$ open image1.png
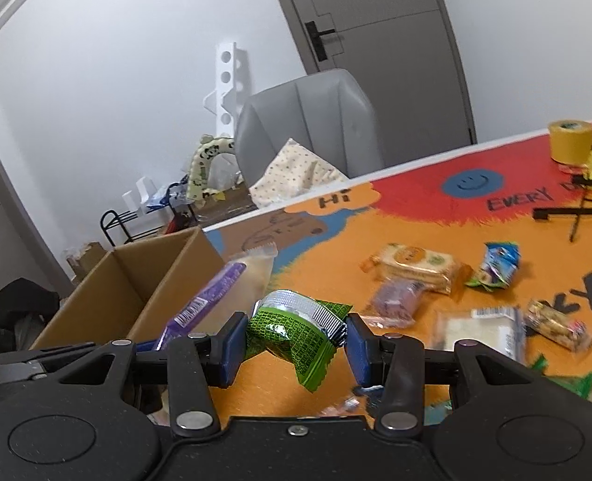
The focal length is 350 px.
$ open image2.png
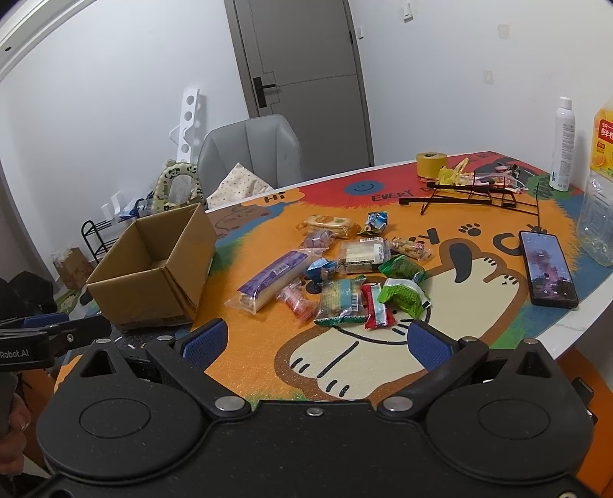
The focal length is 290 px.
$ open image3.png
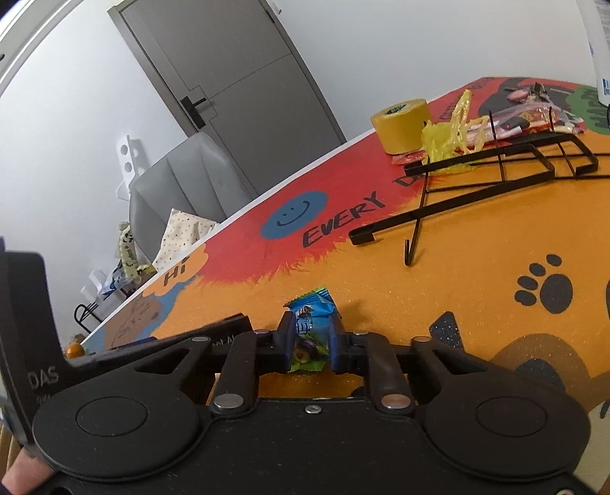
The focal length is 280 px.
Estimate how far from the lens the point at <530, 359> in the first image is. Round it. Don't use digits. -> Twenty-one centimetres
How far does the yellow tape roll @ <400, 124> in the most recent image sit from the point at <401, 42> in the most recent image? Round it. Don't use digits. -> Sixty-six centimetres
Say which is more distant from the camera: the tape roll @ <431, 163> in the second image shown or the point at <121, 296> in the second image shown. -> The tape roll @ <431, 163> in the second image shown
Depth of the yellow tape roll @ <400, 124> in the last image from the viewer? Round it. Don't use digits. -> Thirty-one centimetres
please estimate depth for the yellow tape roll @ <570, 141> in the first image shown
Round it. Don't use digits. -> Thirty-seven centimetres
